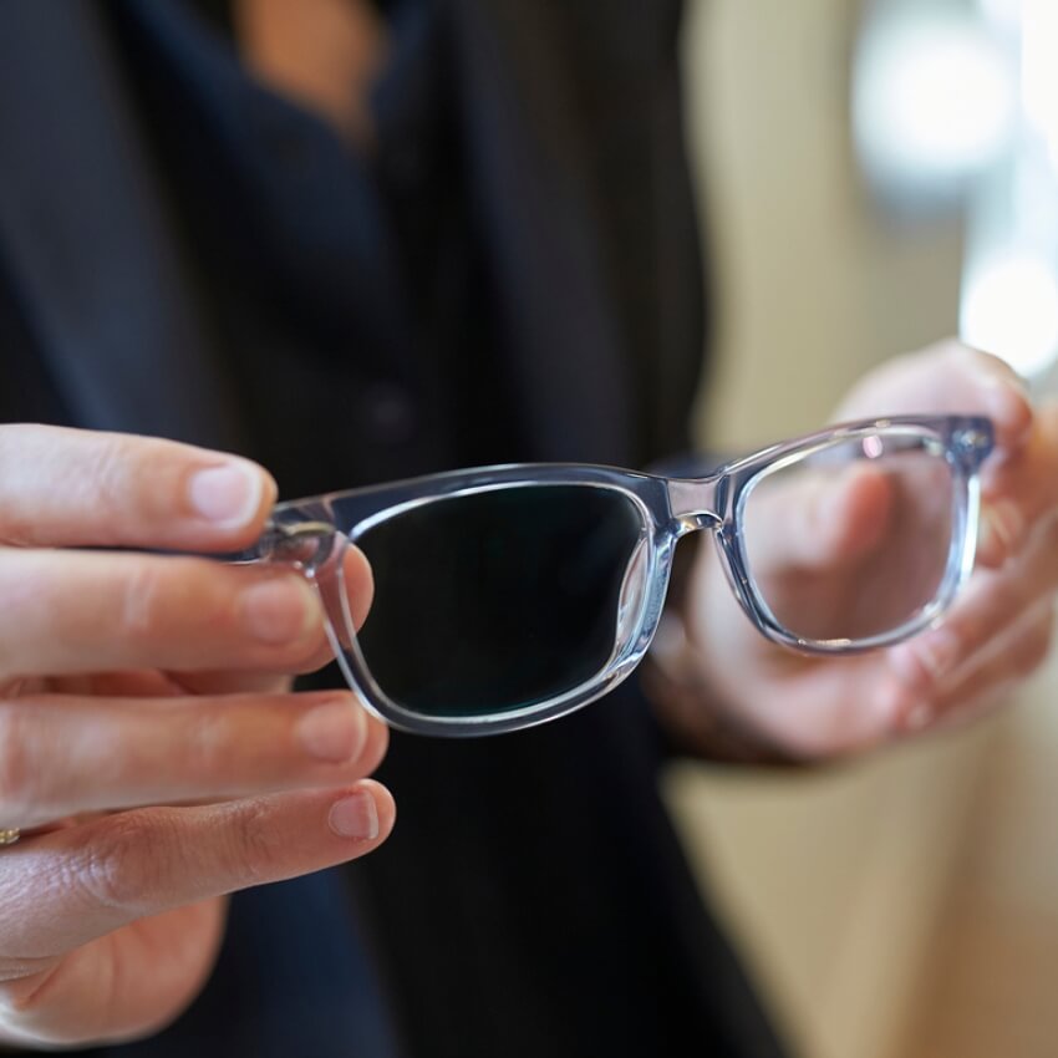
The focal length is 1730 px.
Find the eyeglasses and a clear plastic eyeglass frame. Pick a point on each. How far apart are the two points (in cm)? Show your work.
Eyeglasses: pixel (606, 547), depth ≈ 31.9 cm
Clear plastic eyeglass frame: pixel (662, 528), depth ≈ 29.8 cm
Gap across the image ≈ 0.9 cm
Depth gap = 31.9 − 29.8 = 2.1 cm
Straight-line distance = √(gap across the image² + depth gap²) = √(0.9² + 2.1²) = 2.3 cm
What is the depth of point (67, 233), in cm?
34.6
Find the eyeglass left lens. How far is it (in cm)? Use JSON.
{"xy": [498, 596], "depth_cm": 32.2}
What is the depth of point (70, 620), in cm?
23.8
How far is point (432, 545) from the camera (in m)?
0.298
